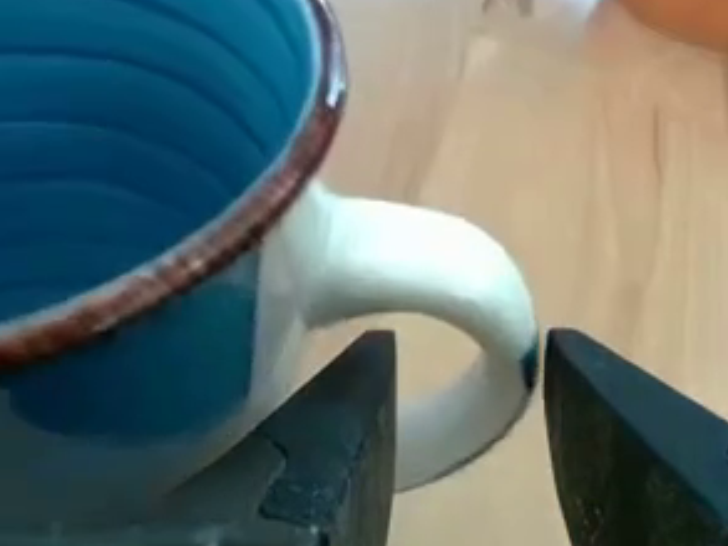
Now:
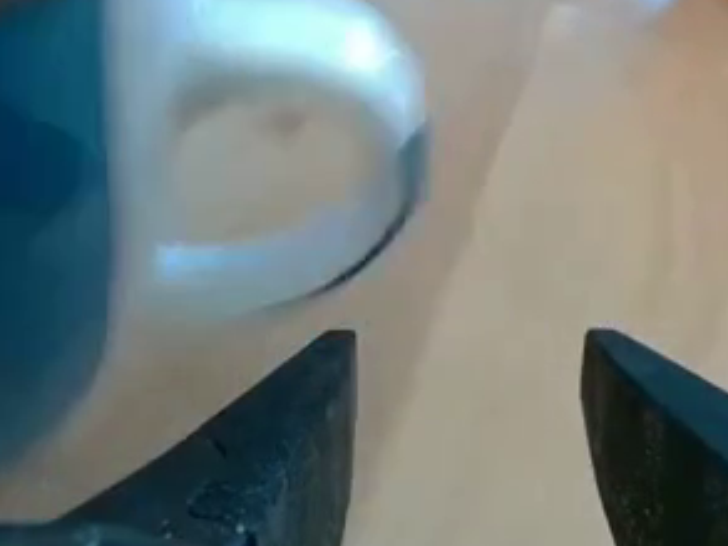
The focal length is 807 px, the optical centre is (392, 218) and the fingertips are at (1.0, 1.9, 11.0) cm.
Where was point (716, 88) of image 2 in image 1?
[628, 99]
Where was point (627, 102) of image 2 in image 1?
[547, 116]
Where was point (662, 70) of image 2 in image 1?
[578, 87]
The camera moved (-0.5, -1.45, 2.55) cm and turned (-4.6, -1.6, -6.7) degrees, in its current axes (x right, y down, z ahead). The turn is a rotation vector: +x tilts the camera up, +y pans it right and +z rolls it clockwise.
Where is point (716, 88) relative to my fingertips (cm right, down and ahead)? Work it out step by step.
In image 1: (628, 99)
Lens distortion: small
Corrected for the turn = (628, 99) rotated by (4.6, 1.6, 6.7) degrees = (673, 61)
Disparity in x = 673 - 716 = -43 px
Pixels from centre = 673 - 392 = 281 px
Depth = (focal length × move right - pixels from centre × move ahead) / disparity = (807 × (-0.5) - 281 × 2.55) / (-43) = (-403.5 - 716.55) / (-43) = -1120.05 / (-43) = 26.0 cm
Right of the camera = (x - centre x) × depth / focal length = (716 - 392) × 26.0 / 807 = 10.4 cm
Down from the camera = (y - centre y) × depth / focal length = (88 - 218) × 26.0 / 807 = -4.2 cm
Offset = (right, down, depth) - fingertips = (10.4, -4.2, 26.0) - (1.0, 1.9, 11.0) = (9.4, -6.1, 15.0) cm
Is that point where the fingertips would close? no
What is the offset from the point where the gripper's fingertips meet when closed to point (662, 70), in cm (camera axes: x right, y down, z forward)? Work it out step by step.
In image 1: (578, 87)
Lens distortion: small
Corrected for the turn = (578, 87) rotated by (4.6, 1.6, 6.7) degrees = (623, 43)
Disparity in x = 623 - 662 = -39 px
Pixels from centre = 623 - 392 = 231 px
Depth = (focal length × move right - pixels from centre × move ahead) / disparity = (807 × (-0.5) - 231 × 2.55) / (-39) = (-403.5 - 589.05) / (-39) = -992.55 / (-39) = 25.4 cm
Right of the camera = (x - centre x) × depth / focal length = (662 - 392) × 25.4 / 807 = 8.5 cm
Down from the camera = (y - centre y) × depth / focal length = (70 - 218) × 25.4 / 807 = -4.7 cm
Offset = (right, down, depth) - fingertips = (8.5, -4.7, 25.4) - (1.0, 1.9, 11.0) = (7.5, -6.6, 14.4) cm
Is that point where the fingertips would close? no
